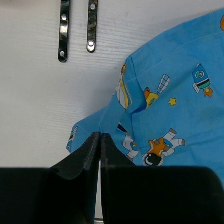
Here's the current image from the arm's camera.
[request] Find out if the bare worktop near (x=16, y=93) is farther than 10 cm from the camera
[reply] yes
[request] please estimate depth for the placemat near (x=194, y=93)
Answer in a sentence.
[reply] The placemat near (x=194, y=93) appears at a camera distance of 27.6 cm.
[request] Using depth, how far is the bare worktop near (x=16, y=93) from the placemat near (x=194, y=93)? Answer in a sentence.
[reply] In the real scene, the bare worktop near (x=16, y=93) and the placemat near (x=194, y=93) are separated by 26.7 cm, point to point.
